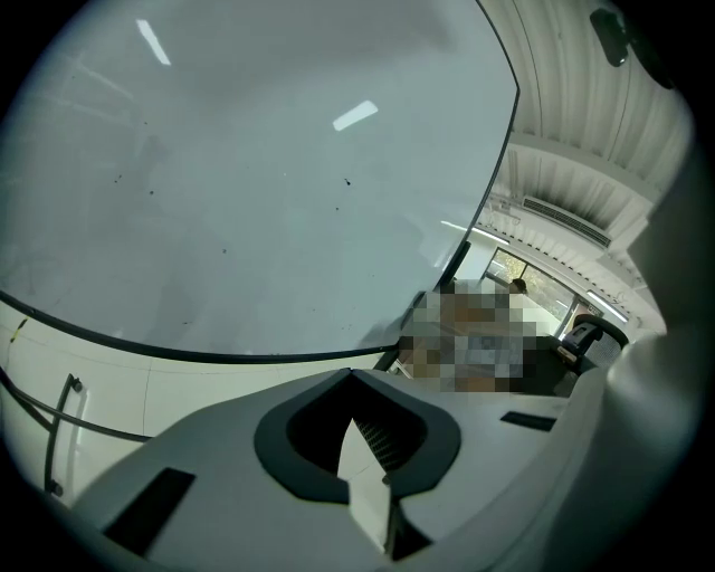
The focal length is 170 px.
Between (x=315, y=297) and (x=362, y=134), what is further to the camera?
(x=315, y=297)

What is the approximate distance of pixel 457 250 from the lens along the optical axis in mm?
359

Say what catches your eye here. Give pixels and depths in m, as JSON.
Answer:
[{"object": "whiteboard", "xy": [222, 168], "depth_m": 0.108}]

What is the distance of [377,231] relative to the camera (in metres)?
0.226

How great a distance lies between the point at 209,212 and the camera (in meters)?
0.121

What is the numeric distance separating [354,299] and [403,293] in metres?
0.117

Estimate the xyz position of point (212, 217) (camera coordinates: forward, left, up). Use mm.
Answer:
(124, 130, 59)

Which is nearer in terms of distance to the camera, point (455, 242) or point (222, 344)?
point (222, 344)

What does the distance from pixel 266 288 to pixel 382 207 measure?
0.178m

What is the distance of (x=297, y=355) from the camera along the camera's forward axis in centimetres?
26.8

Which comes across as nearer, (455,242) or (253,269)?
(253,269)

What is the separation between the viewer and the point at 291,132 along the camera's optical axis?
120mm

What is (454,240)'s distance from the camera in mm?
332

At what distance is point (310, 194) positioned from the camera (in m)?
0.160

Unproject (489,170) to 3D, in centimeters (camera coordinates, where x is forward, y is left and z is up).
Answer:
(28.6, -31.1, 25.5)

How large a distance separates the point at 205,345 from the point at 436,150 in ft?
1.395

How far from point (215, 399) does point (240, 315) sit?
1070 millimetres

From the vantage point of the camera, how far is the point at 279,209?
0.153 metres
